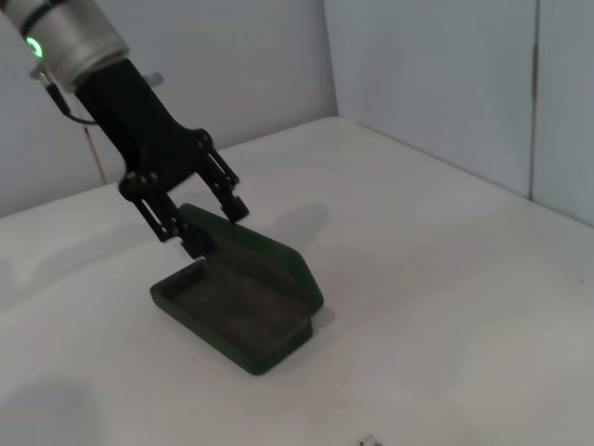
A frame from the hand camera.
Question: Depth to the surface at (293, 280), please.
A: 0.21 meters
B: 0.46 meters
C: 0.98 meters
Answer: B

Question: Which one is deeper in the image, the surface at (574, 184) or the surface at (288, 207)?
A: the surface at (288, 207)
B: the surface at (574, 184)
Answer: A

Question: Is the distance from the camera to the surface at (387, 114) smaller than the distance from the camera to the dark-lined tray at (236, 311)?
A: Yes
B: No
Answer: B

Question: For this image, determine the depth of the surface at (416, 432).
A: 0.36 meters
B: 0.19 meters
C: 0.69 meters
D: 0.10 meters
Answer: A

Question: Say the depth of the surface at (137, 283).
A: 0.99 meters
B: 0.58 meters
Answer: B

Question: Tell me how far into the scene the surface at (518, 328) sits, measured from the camera.
A: 0.44 meters
B: 0.09 meters
C: 0.15 meters
D: 0.26 meters
Answer: A

Question: Give the 3D distance separating the dark-lined tray at (236, 311) and the surface at (416, 432).
A: 0.19 meters
B: 0.35 meters
Answer: A

